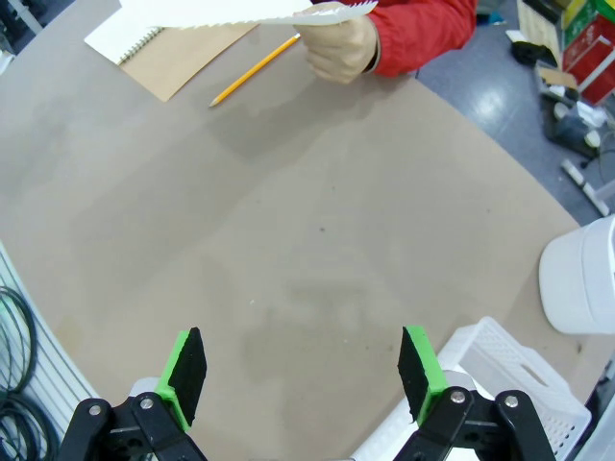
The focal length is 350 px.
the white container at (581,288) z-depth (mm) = 289
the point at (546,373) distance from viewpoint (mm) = 285
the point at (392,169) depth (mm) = 411
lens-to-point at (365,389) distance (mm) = 356
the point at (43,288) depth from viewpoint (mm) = 383
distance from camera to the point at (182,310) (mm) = 377
